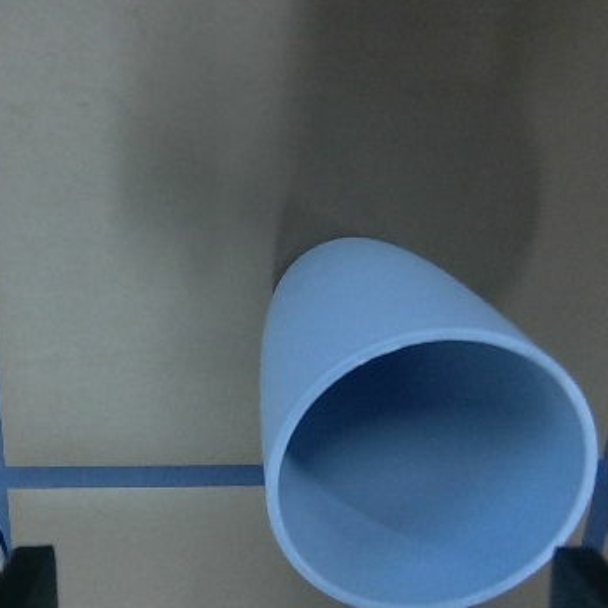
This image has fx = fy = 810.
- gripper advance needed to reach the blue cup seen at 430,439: 9 centimeters
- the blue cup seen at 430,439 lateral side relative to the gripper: right
